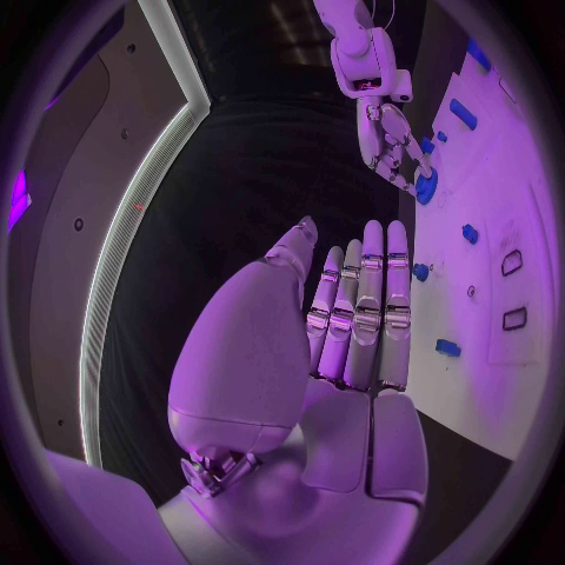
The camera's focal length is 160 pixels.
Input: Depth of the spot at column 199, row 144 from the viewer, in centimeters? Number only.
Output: 99.2
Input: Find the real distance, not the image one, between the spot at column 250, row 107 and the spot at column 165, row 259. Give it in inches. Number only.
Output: 46.8
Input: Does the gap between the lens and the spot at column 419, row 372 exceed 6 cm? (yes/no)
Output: yes
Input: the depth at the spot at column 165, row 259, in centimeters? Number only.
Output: 72.4
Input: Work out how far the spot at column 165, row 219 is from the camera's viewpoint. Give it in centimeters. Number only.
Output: 81.0
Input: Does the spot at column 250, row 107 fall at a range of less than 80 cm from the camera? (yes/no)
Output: no
